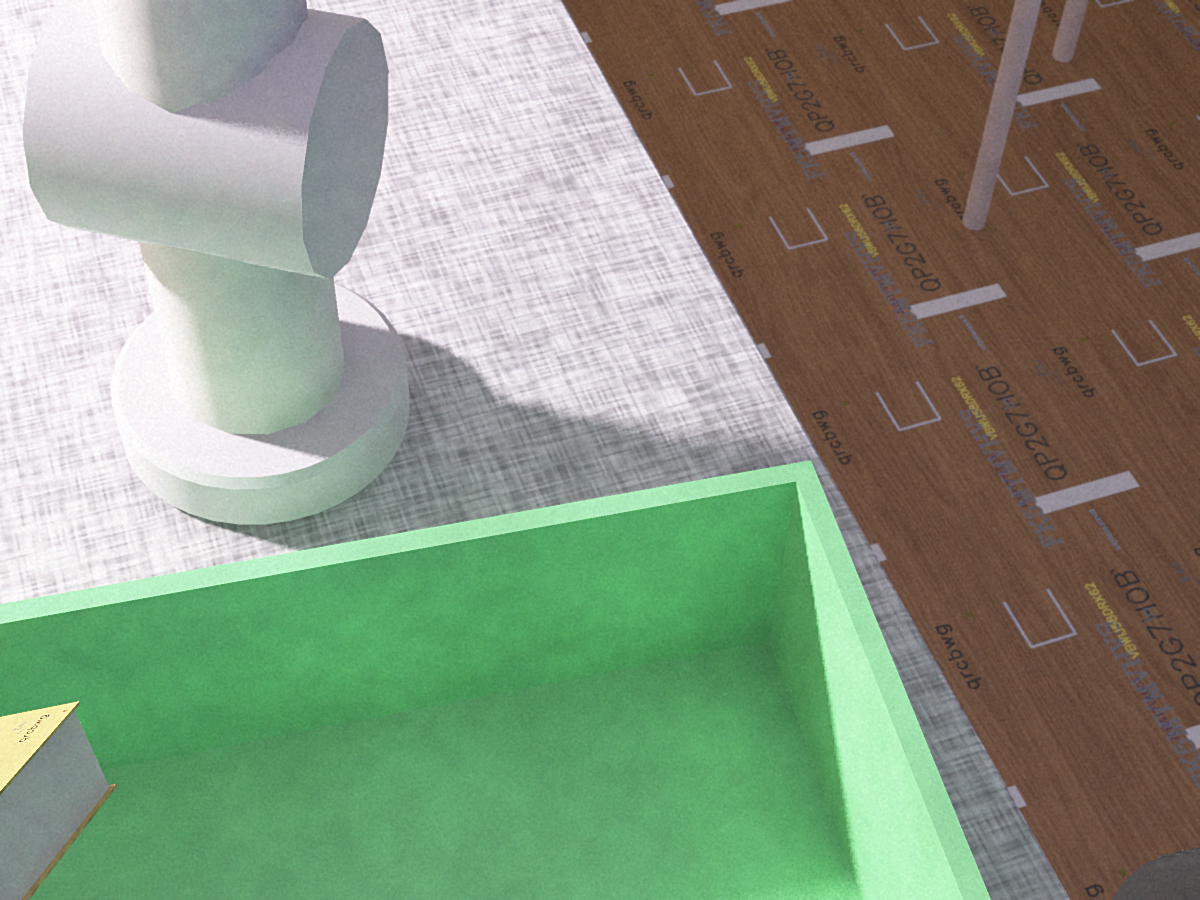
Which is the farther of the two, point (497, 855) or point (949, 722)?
point (949, 722)

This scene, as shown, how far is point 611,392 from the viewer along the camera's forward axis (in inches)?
36.63

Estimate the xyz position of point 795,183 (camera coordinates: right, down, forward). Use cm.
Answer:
(25.2, -34.4, 233.4)

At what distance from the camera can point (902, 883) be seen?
2.267 feet

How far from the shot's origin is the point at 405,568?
723 millimetres

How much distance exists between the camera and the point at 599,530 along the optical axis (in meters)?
0.734

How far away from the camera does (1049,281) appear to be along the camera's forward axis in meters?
2.230

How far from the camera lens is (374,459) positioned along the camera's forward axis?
87.6 centimetres

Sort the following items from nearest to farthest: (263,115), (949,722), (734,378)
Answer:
(263,115), (949,722), (734,378)

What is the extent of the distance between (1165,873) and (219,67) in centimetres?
45.0

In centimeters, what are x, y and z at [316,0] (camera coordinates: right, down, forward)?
(-17.8, -28.2, 113.4)

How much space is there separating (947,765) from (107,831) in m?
0.362

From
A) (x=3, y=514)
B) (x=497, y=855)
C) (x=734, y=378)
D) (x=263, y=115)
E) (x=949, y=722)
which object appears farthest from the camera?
(x=734, y=378)

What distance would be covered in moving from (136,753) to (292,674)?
0.264ft

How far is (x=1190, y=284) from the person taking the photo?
223.2 centimetres

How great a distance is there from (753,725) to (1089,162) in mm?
1746

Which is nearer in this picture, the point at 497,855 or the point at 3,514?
the point at 497,855

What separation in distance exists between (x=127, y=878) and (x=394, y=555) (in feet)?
0.592

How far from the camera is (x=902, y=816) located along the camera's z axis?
2.220 feet

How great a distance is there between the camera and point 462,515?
2.878ft

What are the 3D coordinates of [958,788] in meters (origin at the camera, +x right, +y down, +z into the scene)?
(0.156, 0.147, 0.788)

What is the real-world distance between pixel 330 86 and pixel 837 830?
37.4 cm
